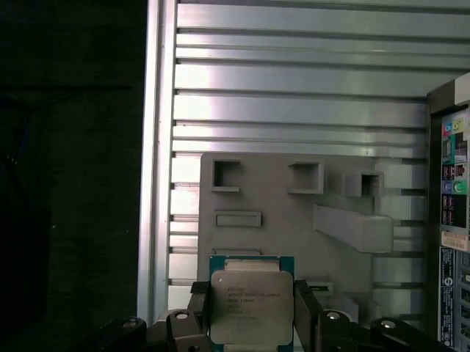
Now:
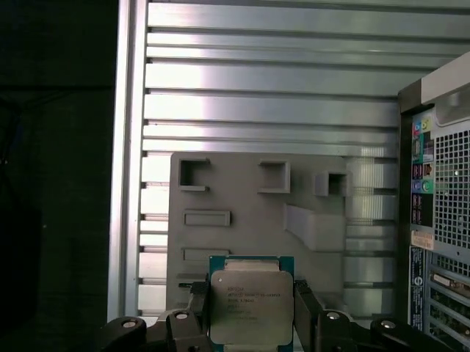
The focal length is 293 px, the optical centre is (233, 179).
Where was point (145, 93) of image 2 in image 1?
[174, 94]
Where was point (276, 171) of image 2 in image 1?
[306, 172]
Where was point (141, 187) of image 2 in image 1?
[170, 188]
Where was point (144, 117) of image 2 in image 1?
[173, 118]
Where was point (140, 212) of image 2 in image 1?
[170, 213]
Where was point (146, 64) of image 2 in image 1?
[175, 65]
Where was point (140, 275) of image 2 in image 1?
[170, 276]
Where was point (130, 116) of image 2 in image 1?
[159, 117]
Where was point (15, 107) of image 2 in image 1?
[25, 107]
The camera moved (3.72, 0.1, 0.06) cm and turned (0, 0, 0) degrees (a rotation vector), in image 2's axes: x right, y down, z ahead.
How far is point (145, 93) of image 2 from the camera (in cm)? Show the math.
In image 1: (174, 94)
Lens distortion: small
Corrected for the turn = (174, 94) rotated by (0, 0, 0) degrees = (174, 94)
Parallax in x = 174 - 145 = 29 px
Pixels from centre = 174 - 233 = -59 px
Depth = (focal length × move right - pixels from centre × move ahead) / parallax = (293 × 3.72 - (-59) × 0.06) / 29 = (1089.96 - (-3.54)) / 29 = 1093.5 / 29 = 37.7 cm
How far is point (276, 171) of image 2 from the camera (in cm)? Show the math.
In image 1: (306, 172)
Lens distortion: small
Corrected for the turn = (306, 172) rotated by (0, 0, 0) degrees = (306, 172)
Parallax in x = 306 - 276 = 30 px
Pixels from centre = 306 - 233 = 73 px
Depth = (focal length × move right - pixels from centre × move ahead) / parallax = (293 × 3.72 - 73 × 0.06) / 30 = (1089.96 - 4.38) / 30 = 1085.58 / 30 = 36.2 cm
